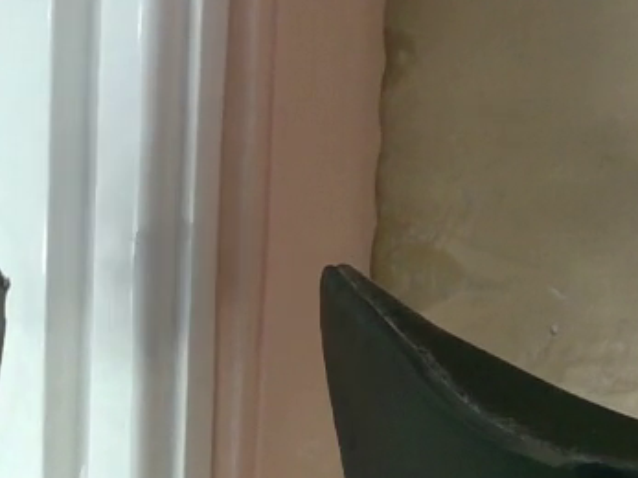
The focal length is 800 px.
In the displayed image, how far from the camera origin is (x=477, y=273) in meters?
0.301

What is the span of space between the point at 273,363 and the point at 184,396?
0.094ft

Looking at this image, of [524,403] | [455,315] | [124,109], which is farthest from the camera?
[455,315]

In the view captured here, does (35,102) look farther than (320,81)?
No

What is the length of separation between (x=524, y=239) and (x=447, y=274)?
0.098ft

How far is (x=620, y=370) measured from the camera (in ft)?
0.937

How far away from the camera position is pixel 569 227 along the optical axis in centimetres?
28.7

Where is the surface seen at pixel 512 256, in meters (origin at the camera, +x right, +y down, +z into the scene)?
(0.065, 0.006, 0.295)

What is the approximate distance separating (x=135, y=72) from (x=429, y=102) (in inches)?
6.23

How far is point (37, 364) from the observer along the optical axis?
0.184 m

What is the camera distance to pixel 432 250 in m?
0.307

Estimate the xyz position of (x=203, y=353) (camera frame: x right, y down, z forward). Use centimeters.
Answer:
(-2.5, 2.5, 17.2)

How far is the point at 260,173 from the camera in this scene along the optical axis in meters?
0.174

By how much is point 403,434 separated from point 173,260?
0.079 metres

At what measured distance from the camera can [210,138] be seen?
0.166m

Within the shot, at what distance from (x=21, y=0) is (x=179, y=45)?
45 millimetres

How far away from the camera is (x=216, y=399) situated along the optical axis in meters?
0.178

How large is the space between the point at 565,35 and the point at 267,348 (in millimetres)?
160

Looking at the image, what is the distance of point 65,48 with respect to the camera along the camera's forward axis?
0.170m

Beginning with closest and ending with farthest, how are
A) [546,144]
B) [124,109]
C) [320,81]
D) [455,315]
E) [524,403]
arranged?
[524,403] → [124,109] → [320,81] → [546,144] → [455,315]

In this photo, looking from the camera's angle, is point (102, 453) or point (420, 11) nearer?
point (102, 453)

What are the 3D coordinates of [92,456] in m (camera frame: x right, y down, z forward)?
(-0.052, 0.050, 0.178)

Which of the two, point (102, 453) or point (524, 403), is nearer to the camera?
point (524, 403)
